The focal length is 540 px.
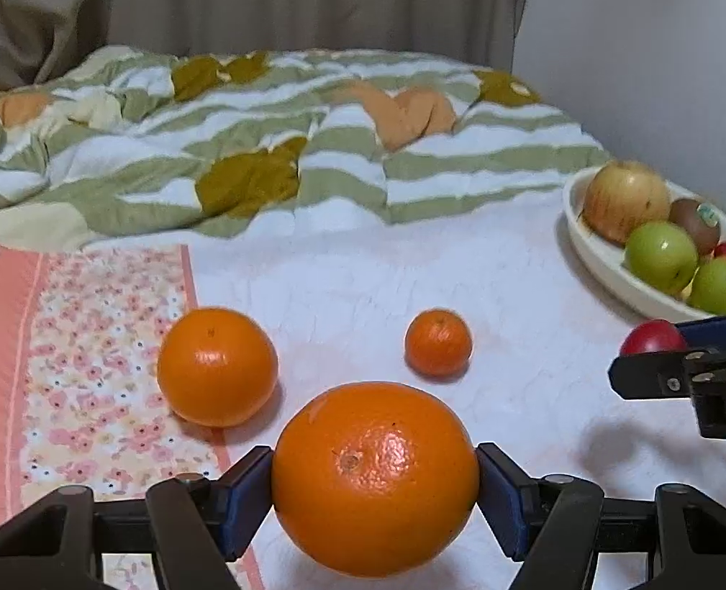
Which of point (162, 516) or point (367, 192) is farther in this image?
point (367, 192)

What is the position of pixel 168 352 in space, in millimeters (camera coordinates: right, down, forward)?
(-89, 25, 234)

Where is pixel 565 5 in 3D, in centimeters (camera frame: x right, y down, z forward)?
(49.9, -73.7, 114.2)

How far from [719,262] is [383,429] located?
31.8 cm

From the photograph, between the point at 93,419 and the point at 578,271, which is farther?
the point at 578,271

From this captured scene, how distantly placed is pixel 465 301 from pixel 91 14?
4.008 feet

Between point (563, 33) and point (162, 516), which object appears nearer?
point (162, 516)

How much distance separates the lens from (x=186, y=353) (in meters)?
0.231

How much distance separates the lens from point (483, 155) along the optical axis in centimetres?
89.9

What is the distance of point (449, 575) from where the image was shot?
20.8 cm

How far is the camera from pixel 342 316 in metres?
0.318

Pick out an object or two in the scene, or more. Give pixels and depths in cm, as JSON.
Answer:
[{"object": "pink floral cloth", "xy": [16, 352], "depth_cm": 27.4}, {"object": "small mandarin", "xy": [438, 342], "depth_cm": 27.8}]

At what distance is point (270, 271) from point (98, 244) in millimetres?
399

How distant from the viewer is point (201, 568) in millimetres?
71

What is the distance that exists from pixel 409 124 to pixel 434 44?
2.396 ft

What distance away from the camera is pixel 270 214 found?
0.668 metres

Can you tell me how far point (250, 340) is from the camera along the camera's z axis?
24.5cm

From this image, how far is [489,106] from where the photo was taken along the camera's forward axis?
3.451ft
